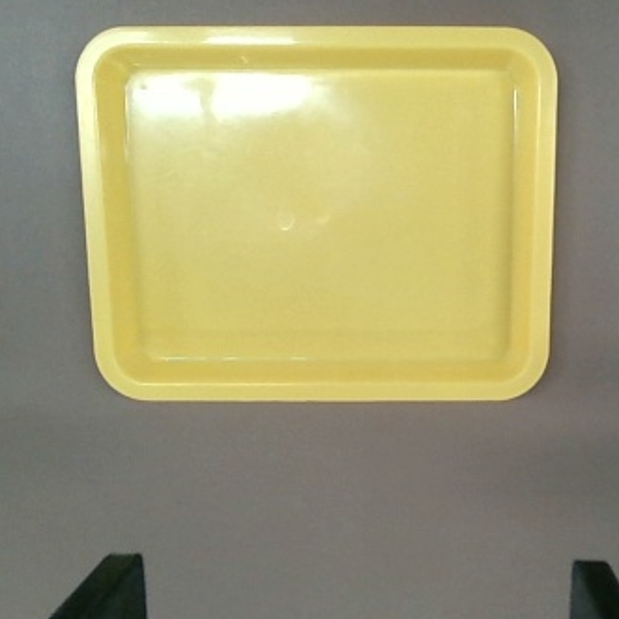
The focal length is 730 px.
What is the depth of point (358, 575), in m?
0.584
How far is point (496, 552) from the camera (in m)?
0.581
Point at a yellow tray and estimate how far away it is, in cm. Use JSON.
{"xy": [315, 212], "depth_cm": 53.8}
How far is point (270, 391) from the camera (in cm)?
53.5
